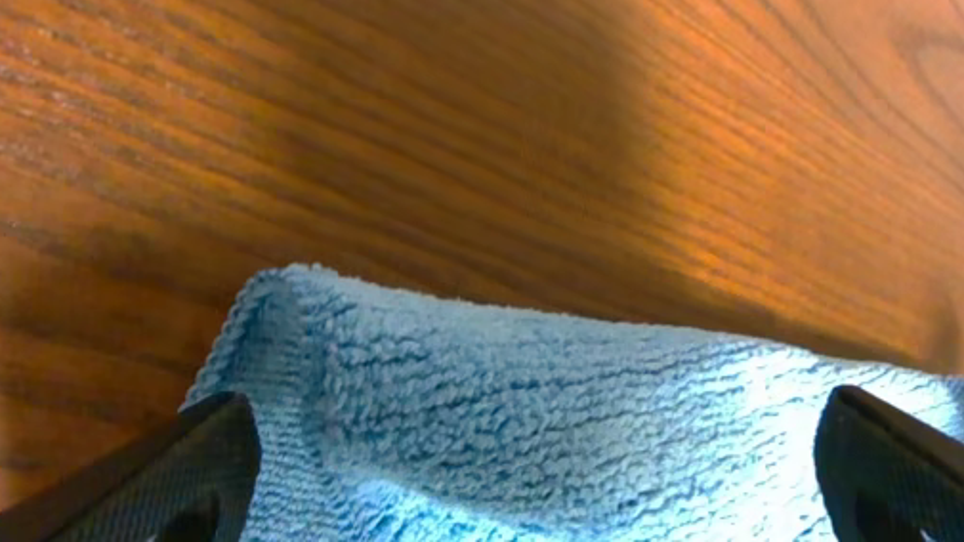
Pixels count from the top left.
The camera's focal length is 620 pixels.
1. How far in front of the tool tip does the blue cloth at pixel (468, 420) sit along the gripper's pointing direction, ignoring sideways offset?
0.7 centimeters
